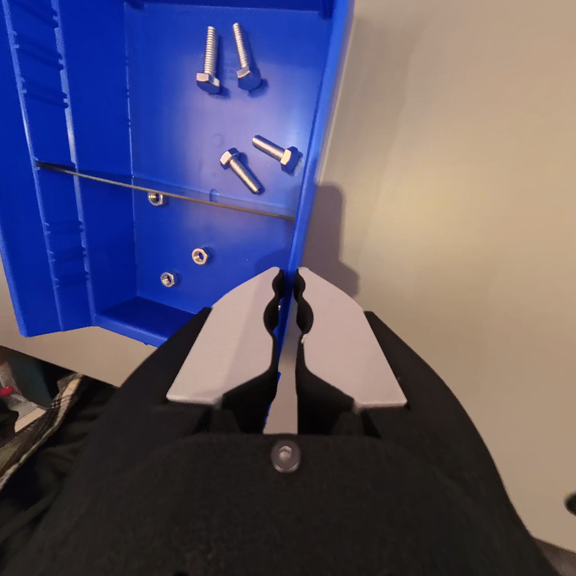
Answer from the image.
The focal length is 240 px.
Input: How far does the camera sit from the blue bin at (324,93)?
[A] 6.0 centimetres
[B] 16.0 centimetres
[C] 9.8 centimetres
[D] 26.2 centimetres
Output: [C] 9.8 centimetres
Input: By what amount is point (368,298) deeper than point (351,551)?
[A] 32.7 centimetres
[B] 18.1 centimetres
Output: [B] 18.1 centimetres
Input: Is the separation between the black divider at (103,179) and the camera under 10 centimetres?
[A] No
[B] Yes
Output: [A] No
